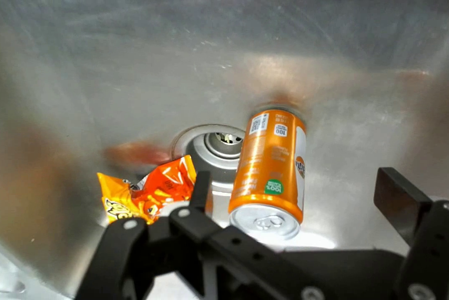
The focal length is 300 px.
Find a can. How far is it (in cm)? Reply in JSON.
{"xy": [266, 203], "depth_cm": 21.4}
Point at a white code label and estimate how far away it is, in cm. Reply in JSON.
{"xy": [259, 124], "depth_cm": 26.9}
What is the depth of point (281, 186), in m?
0.222
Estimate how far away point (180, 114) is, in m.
0.299
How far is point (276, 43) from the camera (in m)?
0.232
